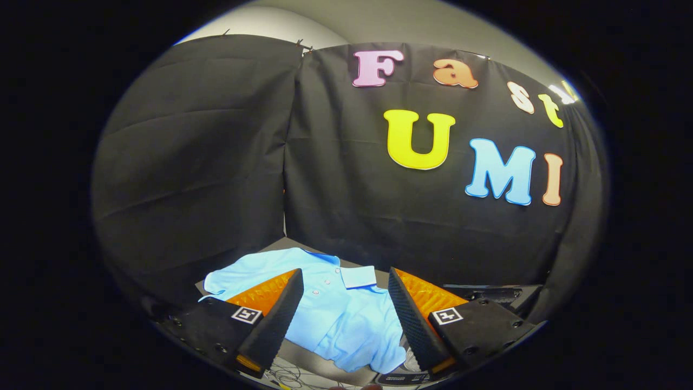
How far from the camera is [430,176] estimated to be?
73.3 centimetres

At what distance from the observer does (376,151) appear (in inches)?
30.12

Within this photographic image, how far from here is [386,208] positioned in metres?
0.815

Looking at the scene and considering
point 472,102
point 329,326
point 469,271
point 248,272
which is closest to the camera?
point 329,326

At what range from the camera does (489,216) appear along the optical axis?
2.026ft

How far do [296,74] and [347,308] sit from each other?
44.27 inches

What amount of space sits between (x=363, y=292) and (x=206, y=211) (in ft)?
2.404

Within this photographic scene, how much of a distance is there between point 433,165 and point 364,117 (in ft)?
1.322

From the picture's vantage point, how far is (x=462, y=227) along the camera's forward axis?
2.265ft

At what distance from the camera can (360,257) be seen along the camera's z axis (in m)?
0.894

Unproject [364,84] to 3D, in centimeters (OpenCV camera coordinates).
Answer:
(6.4, -63.5, 67.3)

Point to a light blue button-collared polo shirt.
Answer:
[335, 314]

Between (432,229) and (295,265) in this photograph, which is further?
(432,229)

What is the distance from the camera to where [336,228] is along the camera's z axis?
2.834ft

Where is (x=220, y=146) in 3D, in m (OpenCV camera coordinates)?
(-0.554, -0.248, 0.545)

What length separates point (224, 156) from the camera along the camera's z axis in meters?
0.579

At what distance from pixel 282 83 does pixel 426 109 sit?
74.0cm

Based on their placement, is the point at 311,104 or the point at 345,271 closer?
the point at 345,271
